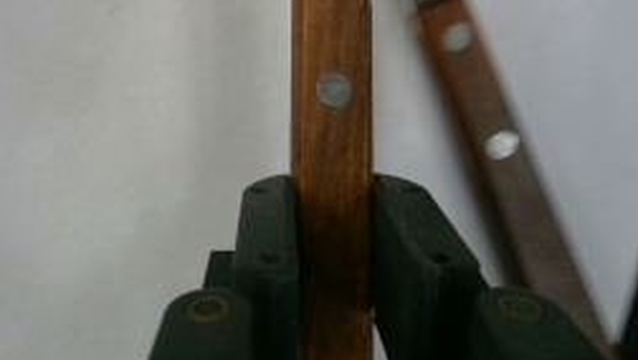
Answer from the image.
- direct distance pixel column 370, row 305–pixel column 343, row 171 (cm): 2.3
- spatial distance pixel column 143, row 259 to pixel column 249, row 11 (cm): 6.6
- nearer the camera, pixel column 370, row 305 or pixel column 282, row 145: pixel column 370, row 305
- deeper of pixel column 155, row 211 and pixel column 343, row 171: pixel column 155, row 211
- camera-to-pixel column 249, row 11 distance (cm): 13.3
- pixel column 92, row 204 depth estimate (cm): 13.0
